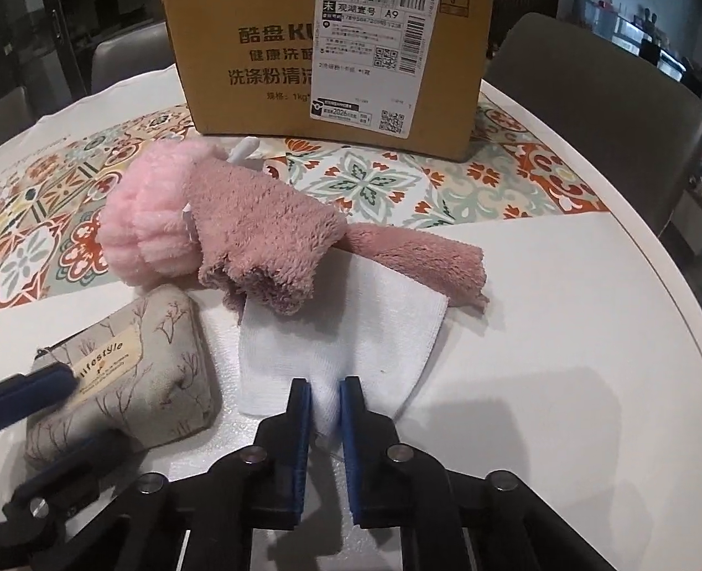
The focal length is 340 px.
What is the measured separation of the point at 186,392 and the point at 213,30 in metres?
0.238

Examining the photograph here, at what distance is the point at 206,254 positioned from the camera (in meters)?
0.103

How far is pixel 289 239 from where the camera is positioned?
0.323 ft

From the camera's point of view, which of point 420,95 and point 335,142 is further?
point 335,142

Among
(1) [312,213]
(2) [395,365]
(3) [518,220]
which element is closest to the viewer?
(1) [312,213]

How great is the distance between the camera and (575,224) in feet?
0.655

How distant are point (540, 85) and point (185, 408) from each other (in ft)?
1.728

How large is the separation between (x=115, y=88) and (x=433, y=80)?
62.3 centimetres

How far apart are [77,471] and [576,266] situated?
0.262 m

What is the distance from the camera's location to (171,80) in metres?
0.422

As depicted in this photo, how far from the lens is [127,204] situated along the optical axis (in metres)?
0.128

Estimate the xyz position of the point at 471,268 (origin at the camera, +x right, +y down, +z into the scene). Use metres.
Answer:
(0.048, -0.007, 0.129)

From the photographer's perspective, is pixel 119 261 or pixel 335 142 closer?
pixel 119 261

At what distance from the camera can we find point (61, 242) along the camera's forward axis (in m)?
0.186

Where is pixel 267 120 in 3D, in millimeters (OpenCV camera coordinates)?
(-64, -131, 242)

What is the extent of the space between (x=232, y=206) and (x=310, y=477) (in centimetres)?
9.8

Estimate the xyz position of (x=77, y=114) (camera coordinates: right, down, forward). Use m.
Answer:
(-0.476, -0.315, 0.403)

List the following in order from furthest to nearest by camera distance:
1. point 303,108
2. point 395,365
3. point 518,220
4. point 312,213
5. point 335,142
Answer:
point 335,142
point 303,108
point 518,220
point 395,365
point 312,213

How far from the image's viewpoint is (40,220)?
207 millimetres

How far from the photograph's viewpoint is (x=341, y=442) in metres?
0.116

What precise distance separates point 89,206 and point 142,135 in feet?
0.399

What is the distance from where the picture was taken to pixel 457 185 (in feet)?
0.712

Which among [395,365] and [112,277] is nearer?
[395,365]
